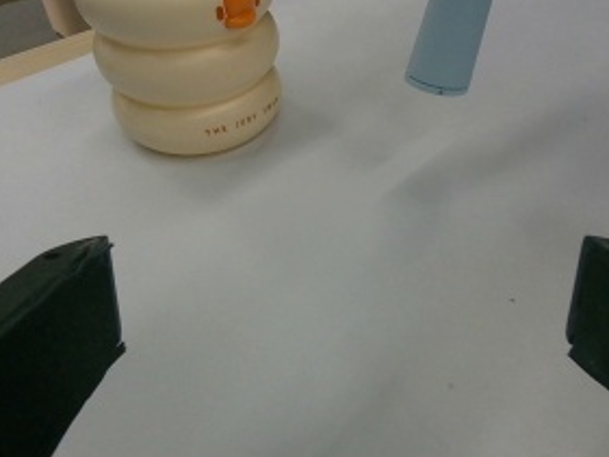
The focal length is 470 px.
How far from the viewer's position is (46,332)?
68mm

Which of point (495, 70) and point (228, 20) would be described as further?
point (495, 70)

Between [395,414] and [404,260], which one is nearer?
[395,414]

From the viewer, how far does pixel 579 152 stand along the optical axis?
276mm

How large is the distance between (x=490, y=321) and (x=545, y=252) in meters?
0.052

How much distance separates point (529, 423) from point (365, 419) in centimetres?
6.0

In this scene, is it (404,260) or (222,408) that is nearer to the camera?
(222,408)

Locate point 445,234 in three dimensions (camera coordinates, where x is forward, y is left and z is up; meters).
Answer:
(0.234, -0.070, -0.003)

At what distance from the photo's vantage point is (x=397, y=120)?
0.303 metres

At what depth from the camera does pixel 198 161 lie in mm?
277

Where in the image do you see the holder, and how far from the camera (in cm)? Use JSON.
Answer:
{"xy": [183, 57], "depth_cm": 23.1}

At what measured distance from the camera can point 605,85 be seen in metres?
0.326

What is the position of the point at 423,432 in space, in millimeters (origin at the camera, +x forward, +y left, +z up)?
(170, -43, -73)

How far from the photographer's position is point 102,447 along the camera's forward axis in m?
0.168

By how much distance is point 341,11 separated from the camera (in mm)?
421

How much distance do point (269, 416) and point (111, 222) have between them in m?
0.134

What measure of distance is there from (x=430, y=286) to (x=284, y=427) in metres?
0.089

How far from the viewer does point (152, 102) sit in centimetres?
24.8
